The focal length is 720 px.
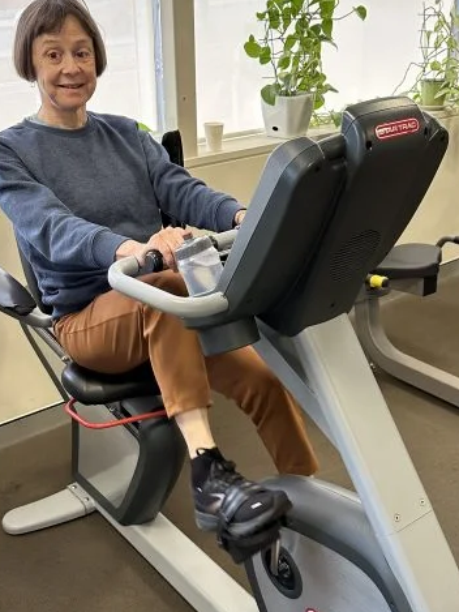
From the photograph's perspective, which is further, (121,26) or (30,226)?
(121,26)

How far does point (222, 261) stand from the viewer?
1283mm

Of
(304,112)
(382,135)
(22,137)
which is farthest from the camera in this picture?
(304,112)

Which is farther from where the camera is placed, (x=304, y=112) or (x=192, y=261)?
(x=304, y=112)

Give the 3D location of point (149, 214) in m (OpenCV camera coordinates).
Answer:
(-0.21, -0.24, 1.91)

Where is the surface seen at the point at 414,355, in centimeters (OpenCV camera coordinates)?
(80, 22, 313)

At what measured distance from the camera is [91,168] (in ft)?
6.01

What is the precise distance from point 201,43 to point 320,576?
2318 millimetres

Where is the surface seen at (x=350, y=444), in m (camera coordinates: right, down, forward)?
(0.19, 0.22, 1.14)

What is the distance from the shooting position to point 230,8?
303 centimetres

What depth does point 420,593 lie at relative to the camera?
1.09 m

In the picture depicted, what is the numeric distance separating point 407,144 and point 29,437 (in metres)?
1.97

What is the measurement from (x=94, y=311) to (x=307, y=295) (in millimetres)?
673

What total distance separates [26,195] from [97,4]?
1.30 metres

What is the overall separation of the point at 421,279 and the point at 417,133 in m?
1.58

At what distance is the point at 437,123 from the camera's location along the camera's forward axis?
1.09 m

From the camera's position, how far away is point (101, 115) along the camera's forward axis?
197 centimetres

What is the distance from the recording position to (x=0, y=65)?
2.45 m

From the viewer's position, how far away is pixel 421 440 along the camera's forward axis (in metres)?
2.52

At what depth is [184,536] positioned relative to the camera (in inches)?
75.8

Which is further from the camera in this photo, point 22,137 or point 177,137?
point 177,137

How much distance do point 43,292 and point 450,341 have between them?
2.07 metres

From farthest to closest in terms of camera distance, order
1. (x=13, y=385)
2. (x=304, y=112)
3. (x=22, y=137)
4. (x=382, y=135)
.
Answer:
(x=304, y=112) > (x=13, y=385) > (x=22, y=137) > (x=382, y=135)
